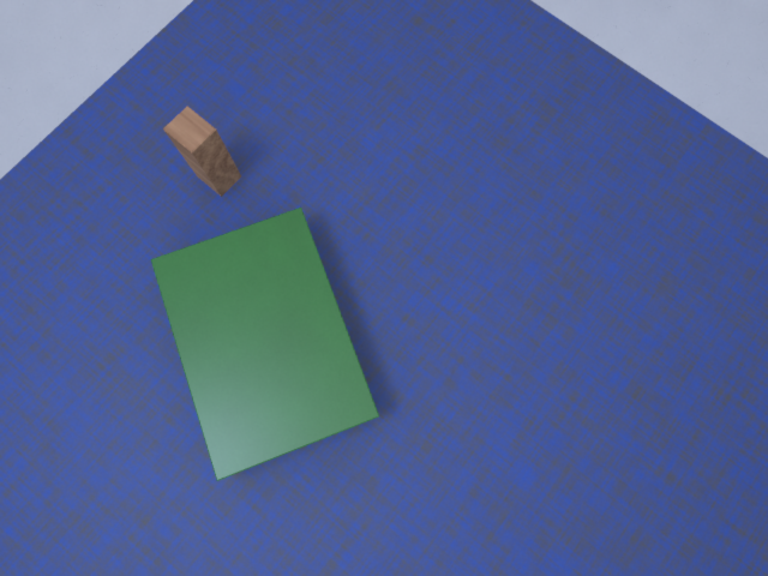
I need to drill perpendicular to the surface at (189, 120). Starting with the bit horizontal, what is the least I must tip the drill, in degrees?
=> About 90 degrees.
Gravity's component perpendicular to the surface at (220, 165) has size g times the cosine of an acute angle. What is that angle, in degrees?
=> About 90 degrees.
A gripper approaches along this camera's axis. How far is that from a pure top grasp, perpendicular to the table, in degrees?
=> About 14 degrees.
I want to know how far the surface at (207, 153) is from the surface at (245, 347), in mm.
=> About 151 mm.
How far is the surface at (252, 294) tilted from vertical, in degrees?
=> About 90 degrees.
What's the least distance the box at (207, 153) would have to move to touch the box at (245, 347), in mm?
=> About 50 mm.
